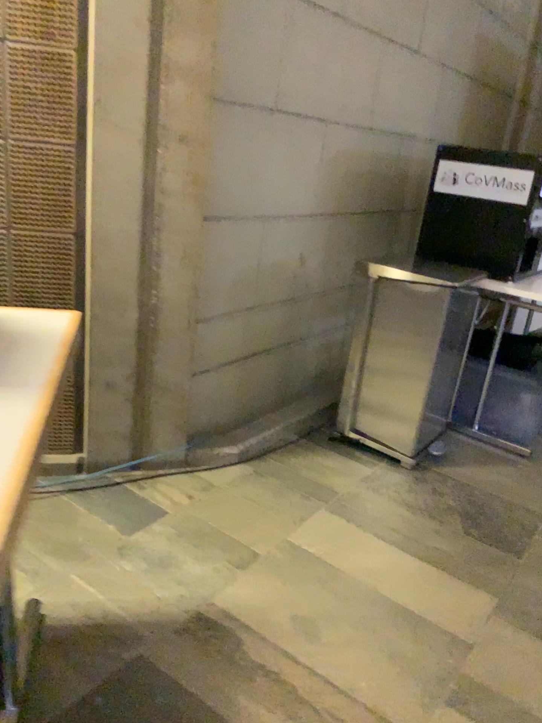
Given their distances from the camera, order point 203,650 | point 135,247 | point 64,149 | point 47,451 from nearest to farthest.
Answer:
point 203,650, point 64,149, point 135,247, point 47,451

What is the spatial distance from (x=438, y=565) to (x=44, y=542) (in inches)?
45.8

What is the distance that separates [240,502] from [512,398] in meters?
1.50

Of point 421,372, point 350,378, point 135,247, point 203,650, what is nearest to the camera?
point 203,650

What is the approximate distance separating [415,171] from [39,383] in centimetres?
297

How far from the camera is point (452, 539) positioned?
1958 millimetres

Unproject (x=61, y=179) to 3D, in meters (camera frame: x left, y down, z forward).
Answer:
(0.62, -0.54, 1.76)

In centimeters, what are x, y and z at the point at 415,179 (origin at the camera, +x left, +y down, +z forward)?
(-84, -105, 346)

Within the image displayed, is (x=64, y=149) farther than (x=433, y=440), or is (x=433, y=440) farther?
(x=433, y=440)

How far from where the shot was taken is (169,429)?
86.1 inches

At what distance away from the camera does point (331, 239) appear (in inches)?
114

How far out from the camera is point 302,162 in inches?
99.7

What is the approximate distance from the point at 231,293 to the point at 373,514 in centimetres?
102

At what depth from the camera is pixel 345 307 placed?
124 inches

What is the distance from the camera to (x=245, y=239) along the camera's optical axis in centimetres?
239

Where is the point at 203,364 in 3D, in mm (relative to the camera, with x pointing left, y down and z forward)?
(273, 11, 2418)

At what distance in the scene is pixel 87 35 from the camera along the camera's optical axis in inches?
63.1

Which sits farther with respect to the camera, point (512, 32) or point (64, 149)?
point (512, 32)

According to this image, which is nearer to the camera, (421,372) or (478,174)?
(421,372)

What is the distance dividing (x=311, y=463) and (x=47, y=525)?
991 millimetres

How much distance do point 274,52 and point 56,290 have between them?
118 cm

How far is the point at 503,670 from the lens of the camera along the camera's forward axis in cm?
149

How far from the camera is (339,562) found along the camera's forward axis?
5.85 ft
